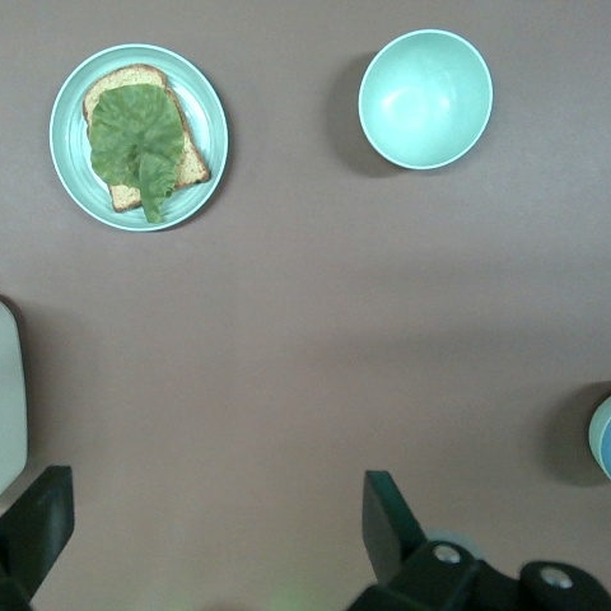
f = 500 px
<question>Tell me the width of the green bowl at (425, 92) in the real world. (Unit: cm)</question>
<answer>13 cm</answer>
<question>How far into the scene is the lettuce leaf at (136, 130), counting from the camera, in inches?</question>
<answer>21 in</answer>
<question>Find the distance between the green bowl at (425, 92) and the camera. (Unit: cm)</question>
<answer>53 cm</answer>
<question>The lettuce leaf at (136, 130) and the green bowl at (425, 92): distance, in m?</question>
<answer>0.32 m</answer>
